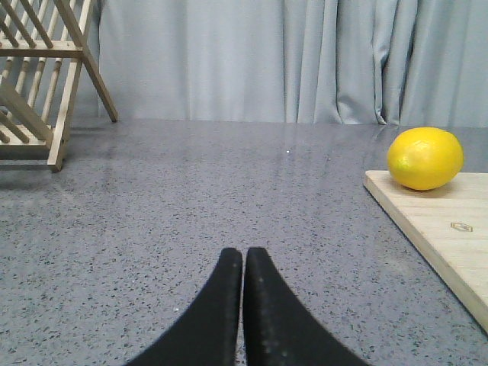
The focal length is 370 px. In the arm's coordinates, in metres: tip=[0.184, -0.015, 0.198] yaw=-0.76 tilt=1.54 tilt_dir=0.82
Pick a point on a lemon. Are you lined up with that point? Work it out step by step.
Lemon: at (425, 157)
Where the gripper would land if it went straight down: below the picture
Gap right in the picture ≈ 0.174 m
Gap up in the picture ≈ 0.242 m
Picture right, in the arm's axes = (cos(yaw), sin(yaw)) = (cos(-0.76), sin(-0.76)) = (0.725, -0.689)
Picture up, in the arm's axes = (-sin(yaw), cos(yaw)) = (0.689, 0.725)
Move = gap right · picture right + gap up · picture up = 0.174 · (0.725, -0.689) + 0.242 · (0.689, 0.725) = (0.293, 0.056) m
Target = tip + move = (0.184, -0.015) + (0.293, 0.056) = (0.477, 0.041) m
Length of the move = √(0.293² + 0.056²) = 0.298 m
Lined up (within 0.02 m)? 0.298 ≥ 0.02, so no
